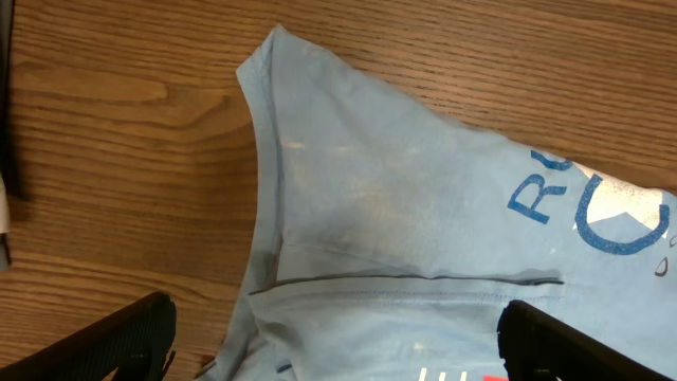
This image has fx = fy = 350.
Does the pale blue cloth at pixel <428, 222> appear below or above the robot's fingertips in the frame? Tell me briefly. In the frame, the pale blue cloth at pixel <428, 222> is above the robot's fingertips.
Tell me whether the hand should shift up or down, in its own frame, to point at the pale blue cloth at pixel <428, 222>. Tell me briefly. It's down.
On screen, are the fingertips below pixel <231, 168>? Yes.
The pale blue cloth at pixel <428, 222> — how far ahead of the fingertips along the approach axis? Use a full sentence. The approach depth from the fingertips to the pale blue cloth at pixel <428, 222> is about 4.5in.
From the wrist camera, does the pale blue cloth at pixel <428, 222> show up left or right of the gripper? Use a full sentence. Relative to the end effector, the pale blue cloth at pixel <428, 222> falls on the right.
